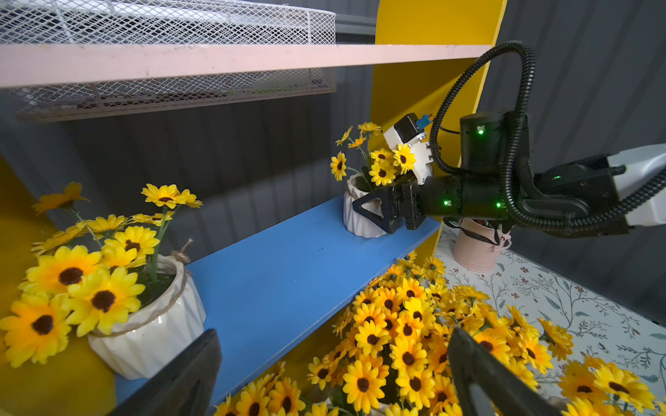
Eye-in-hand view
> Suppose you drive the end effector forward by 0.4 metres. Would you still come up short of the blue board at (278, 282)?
No.
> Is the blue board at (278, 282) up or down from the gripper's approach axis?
down
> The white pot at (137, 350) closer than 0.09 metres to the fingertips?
No.
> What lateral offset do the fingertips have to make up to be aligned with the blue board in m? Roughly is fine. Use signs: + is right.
-0.08
